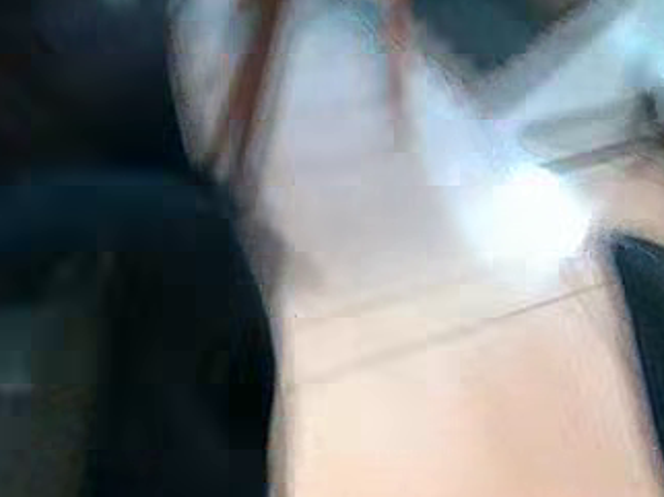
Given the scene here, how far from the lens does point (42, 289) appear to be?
0.097m

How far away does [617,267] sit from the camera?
4.22 inches

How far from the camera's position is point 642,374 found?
0.100 meters

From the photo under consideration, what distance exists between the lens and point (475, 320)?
3.710ft

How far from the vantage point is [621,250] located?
4.18 inches

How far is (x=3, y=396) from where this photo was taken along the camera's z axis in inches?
3.08

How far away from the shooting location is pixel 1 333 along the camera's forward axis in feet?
0.277

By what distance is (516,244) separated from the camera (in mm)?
1211
